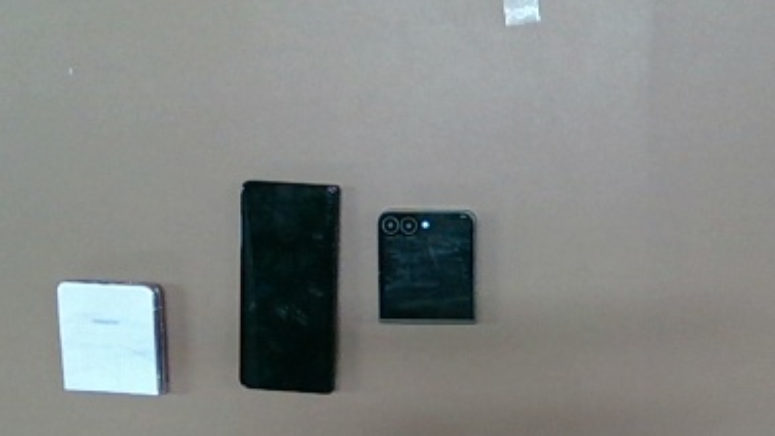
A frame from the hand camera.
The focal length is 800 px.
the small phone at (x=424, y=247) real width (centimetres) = 7.0
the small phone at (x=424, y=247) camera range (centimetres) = 59.2
